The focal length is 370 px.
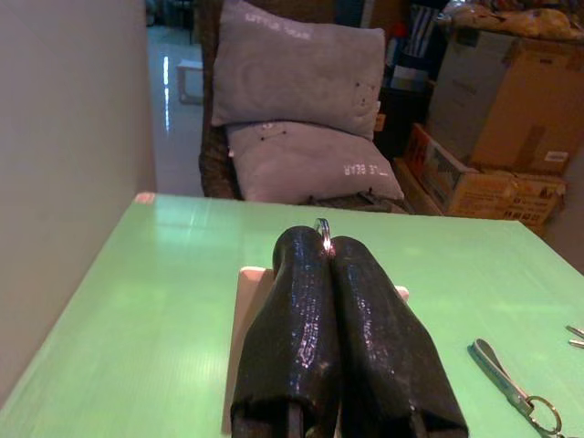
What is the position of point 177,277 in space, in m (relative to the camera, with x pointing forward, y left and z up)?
(0.394, 0.124, -0.063)

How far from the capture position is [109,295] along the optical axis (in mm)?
358

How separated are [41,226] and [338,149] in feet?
2.162

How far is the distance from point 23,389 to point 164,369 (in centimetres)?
9.6

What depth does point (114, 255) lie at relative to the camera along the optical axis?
0.408m

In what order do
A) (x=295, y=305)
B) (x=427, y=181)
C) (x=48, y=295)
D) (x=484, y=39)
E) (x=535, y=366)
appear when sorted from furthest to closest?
1. (x=427, y=181)
2. (x=484, y=39)
3. (x=535, y=366)
4. (x=48, y=295)
5. (x=295, y=305)

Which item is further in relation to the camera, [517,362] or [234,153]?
[234,153]

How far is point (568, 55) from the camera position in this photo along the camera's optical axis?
0.880 meters

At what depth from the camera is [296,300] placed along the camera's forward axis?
0.066 metres

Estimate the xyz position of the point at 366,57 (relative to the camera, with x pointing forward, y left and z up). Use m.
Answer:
(0.854, -0.163, 0.367)

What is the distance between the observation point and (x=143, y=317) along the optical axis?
343 mm

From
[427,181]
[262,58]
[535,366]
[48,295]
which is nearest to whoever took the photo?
[48,295]

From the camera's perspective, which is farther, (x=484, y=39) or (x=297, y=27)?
(x=484, y=39)

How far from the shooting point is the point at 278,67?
2.610ft

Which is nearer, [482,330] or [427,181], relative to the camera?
[482,330]

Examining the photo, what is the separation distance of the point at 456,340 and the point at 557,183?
2.855 ft

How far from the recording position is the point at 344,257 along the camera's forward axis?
0.270 feet

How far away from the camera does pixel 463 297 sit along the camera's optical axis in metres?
0.436

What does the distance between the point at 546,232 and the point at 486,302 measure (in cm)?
82.6

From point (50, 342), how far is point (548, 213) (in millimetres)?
1191

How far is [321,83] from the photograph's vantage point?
0.826 m

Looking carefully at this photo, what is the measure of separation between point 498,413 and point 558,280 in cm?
26.5

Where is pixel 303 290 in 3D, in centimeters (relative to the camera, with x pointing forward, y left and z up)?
(6.9, -0.2, -1.3)
